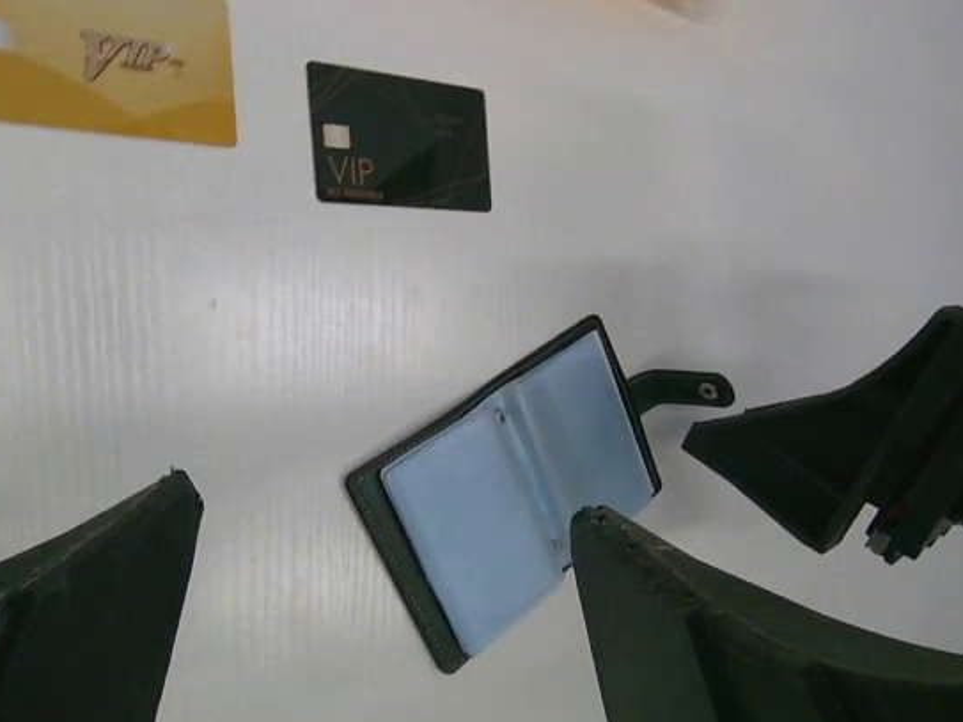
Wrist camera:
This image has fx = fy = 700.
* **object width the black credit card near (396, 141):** 2.1 inches.
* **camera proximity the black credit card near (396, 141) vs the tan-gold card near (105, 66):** The tan-gold card.
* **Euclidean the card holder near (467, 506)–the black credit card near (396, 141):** 6.2 inches.
